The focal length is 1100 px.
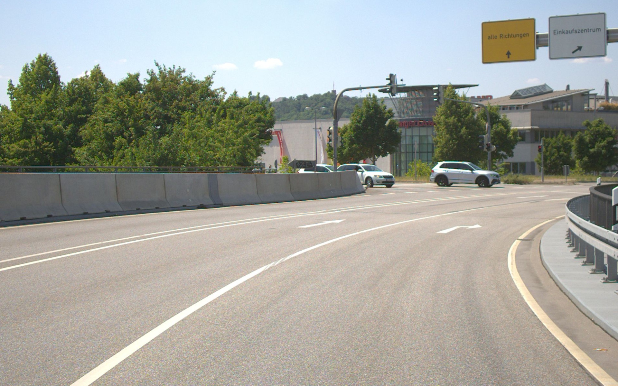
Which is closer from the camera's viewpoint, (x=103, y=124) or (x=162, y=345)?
(x=162, y=345)

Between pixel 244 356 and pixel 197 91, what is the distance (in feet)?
167

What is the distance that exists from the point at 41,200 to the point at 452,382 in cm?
2078

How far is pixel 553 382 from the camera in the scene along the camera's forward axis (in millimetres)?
8230

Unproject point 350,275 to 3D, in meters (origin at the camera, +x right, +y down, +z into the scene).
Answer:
(0.64, 1.28, 16.45)

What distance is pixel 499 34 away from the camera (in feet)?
174

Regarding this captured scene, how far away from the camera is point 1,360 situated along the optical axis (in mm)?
8923

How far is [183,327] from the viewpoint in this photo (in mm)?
10767

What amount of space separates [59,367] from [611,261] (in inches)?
371

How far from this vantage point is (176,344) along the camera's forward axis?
31.9 ft

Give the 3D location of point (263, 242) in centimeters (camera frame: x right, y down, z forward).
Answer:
(-88, 108, 2256)

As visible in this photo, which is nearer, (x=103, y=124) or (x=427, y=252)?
(x=427, y=252)

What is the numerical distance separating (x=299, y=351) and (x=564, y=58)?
145 feet

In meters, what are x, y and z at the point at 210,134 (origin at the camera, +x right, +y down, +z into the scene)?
(-4.61, -2.57, 52.39)

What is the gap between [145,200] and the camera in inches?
1325

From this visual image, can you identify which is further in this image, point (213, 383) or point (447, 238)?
point (447, 238)

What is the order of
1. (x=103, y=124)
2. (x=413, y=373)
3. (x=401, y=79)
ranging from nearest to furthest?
(x=413, y=373)
(x=103, y=124)
(x=401, y=79)

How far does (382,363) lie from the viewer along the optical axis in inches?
360

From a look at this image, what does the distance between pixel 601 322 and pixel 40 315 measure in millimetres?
5873

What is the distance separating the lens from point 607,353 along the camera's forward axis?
9721 mm

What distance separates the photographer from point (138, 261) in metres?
17.7

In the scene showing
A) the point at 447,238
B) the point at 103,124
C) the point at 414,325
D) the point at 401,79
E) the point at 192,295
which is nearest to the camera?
the point at 414,325

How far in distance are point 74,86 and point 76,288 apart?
194 feet
